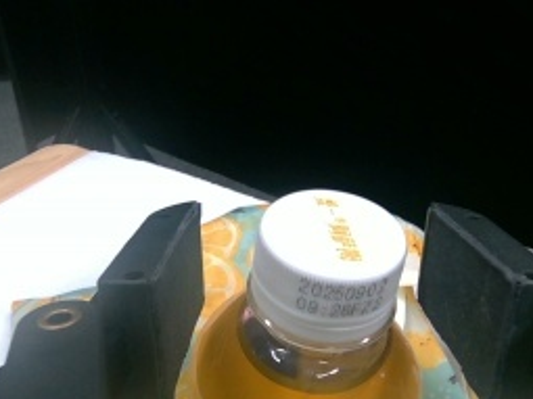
- Wider than 5.1 cm? I mean the white cap at (x=331, y=245).
A. No
B. Yes
- A. No
